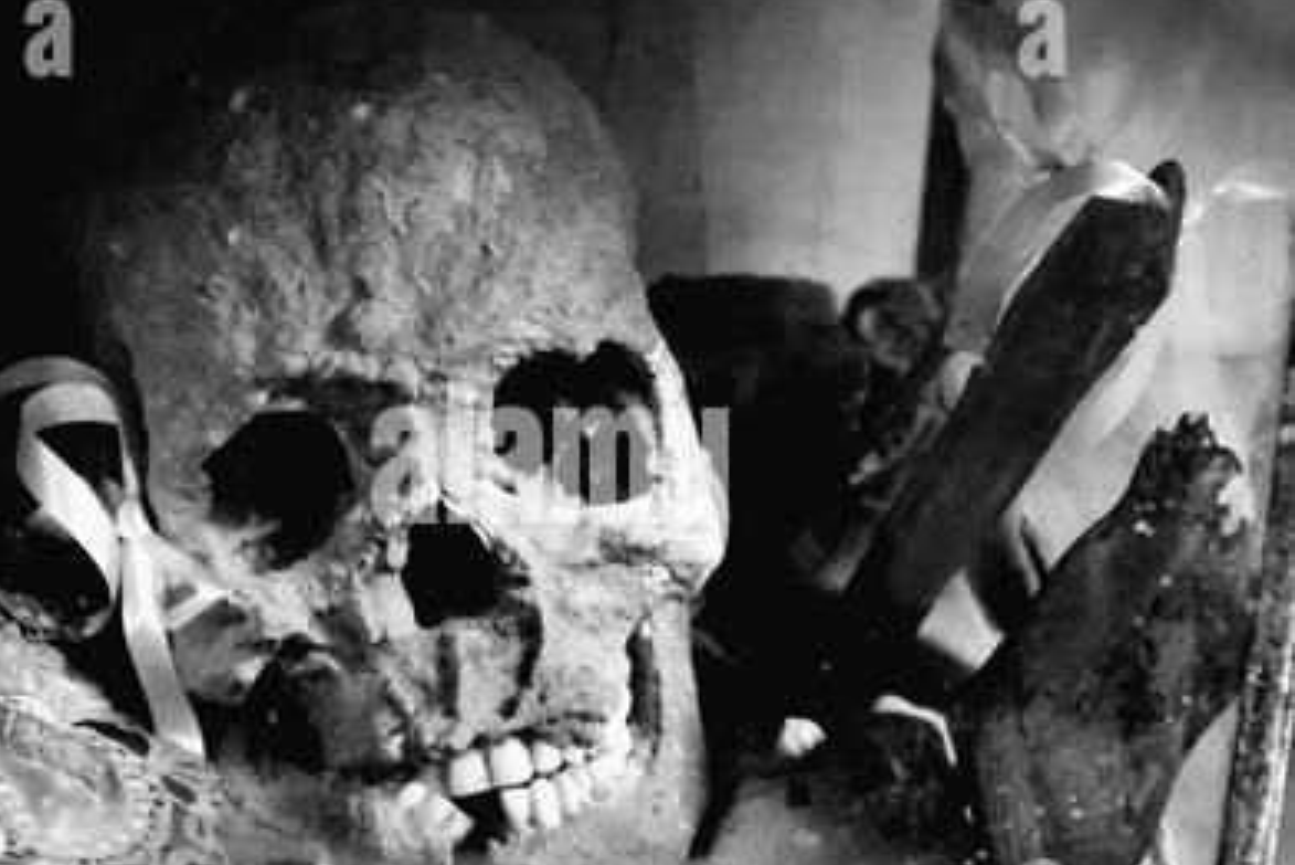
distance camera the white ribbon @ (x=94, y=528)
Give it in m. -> 0.596 m
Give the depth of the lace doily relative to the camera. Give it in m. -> 0.606 m
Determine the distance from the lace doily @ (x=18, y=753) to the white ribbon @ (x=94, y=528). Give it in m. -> 0.054 m
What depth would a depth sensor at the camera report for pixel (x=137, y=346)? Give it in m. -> 0.587 m
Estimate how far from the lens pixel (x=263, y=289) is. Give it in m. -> 0.580 m
